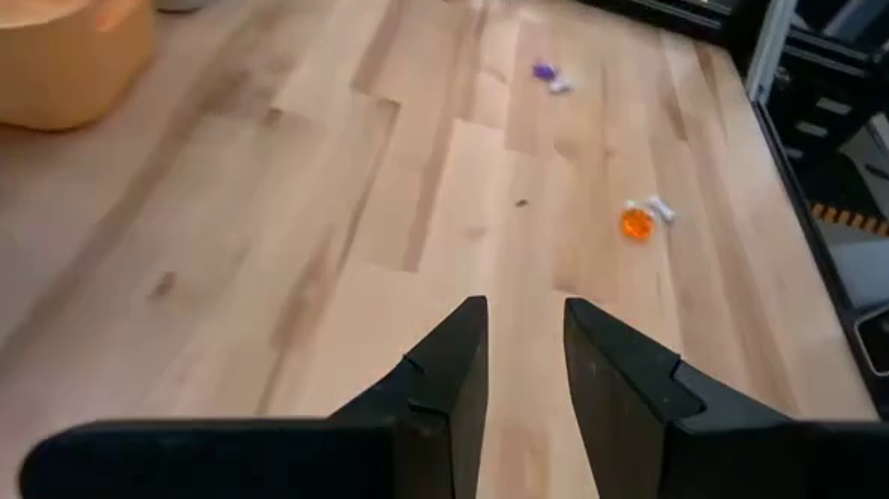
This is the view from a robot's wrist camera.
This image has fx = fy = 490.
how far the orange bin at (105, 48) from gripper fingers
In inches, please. approximately 12.4 inches
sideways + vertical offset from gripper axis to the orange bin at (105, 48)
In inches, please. left 9.1 inches, up 2.4 inches
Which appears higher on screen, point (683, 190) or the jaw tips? point (683, 190)
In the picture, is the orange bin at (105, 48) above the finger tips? yes
